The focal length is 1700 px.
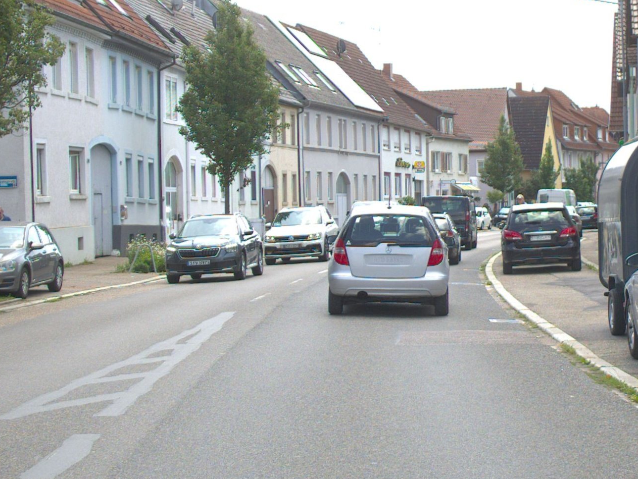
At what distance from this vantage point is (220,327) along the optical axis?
2131 cm

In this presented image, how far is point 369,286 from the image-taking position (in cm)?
2372

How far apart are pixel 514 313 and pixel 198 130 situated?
39582 millimetres

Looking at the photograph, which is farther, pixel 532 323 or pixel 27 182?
pixel 27 182

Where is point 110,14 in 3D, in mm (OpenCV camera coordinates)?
(-6076, -6529, 49637)

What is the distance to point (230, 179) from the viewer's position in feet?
227

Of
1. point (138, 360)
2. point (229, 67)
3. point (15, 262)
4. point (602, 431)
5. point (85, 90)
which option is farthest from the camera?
point (229, 67)

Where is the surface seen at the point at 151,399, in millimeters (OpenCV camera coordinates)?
(-1322, 1245, 13388)

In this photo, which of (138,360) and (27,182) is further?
(27,182)

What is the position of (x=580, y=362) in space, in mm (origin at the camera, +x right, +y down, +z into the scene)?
(2507, 1178, 16232)

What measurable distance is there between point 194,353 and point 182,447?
6.83 metres

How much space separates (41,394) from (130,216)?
38.9 meters

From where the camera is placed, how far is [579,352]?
17.5 metres

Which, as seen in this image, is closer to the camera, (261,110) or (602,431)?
(602,431)

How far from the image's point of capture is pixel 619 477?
951 centimetres

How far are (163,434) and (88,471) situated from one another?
160 centimetres

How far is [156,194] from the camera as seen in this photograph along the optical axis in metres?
55.4

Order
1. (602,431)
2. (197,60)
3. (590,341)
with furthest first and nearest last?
1. (197,60)
2. (590,341)
3. (602,431)

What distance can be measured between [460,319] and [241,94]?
33634mm

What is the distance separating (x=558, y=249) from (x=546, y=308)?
13763mm

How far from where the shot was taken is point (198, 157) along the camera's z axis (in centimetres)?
6247

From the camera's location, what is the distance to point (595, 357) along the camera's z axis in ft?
55.5

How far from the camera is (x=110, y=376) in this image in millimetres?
15560
